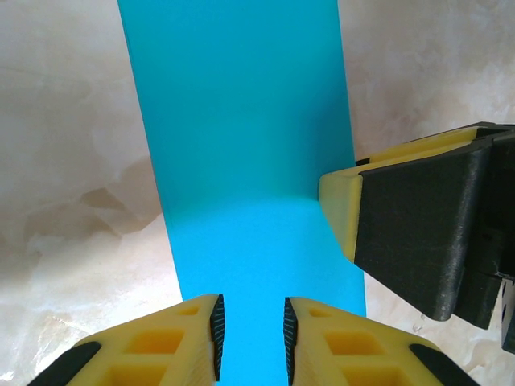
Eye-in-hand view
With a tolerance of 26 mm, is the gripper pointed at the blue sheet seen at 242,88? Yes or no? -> no
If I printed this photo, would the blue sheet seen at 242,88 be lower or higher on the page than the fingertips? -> higher
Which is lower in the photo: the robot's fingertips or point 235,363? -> point 235,363
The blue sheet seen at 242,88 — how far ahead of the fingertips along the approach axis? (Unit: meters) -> 0.075
